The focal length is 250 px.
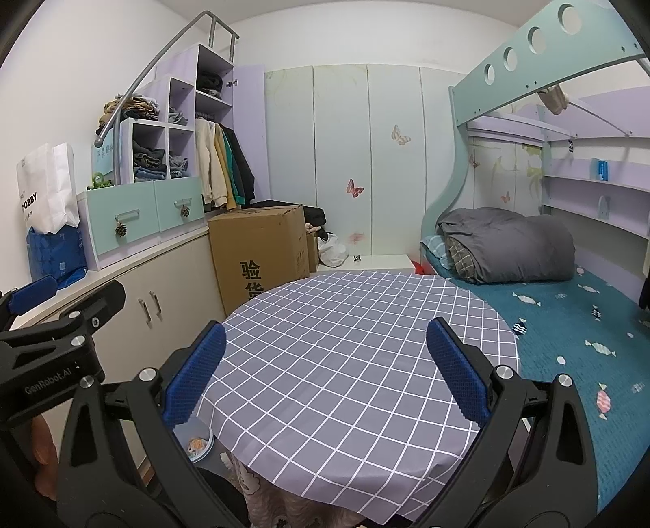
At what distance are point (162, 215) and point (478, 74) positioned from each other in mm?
1820

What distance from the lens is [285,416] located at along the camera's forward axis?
0.841 feet

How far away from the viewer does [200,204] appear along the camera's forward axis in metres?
1.266

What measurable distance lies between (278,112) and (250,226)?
103.9 centimetres

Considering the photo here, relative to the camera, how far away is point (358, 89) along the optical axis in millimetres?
1539

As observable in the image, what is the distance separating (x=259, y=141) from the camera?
5.438 ft

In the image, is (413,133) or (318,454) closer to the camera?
(318,454)

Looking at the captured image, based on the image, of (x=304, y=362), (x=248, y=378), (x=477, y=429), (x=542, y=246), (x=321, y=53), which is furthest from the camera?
(x=321, y=53)

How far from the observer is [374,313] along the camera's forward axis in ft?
1.606

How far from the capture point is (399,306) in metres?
0.506

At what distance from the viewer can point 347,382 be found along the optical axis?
0.313 metres

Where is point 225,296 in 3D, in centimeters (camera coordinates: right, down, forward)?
(-55.9, 25.6, 129.5)

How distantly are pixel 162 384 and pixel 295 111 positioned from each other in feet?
6.258

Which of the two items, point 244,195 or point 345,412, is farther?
point 244,195

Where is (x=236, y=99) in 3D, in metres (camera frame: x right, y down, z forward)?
(-0.677, -1.133, 1.556)

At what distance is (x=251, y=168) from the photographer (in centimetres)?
170.9

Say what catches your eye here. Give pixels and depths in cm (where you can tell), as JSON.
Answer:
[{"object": "bin", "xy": [199, 444]}, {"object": "round tabletop", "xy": [349, 365], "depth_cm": 34.7}]

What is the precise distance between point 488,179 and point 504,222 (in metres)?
0.484
